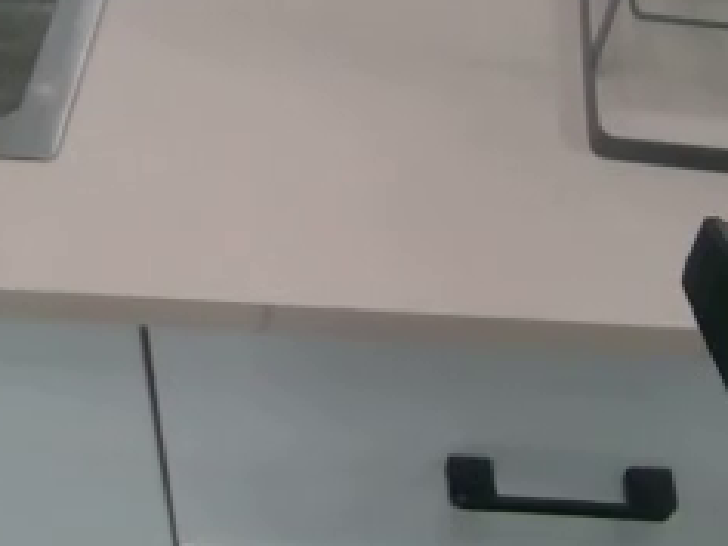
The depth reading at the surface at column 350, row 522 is 19.6 in.
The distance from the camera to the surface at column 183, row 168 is 15.5 in.
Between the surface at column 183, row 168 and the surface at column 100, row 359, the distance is 3.2 in.
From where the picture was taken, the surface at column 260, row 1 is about 18.1 in away.
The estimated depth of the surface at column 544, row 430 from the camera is 16.8 in.
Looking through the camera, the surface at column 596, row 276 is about 14.9 in away.
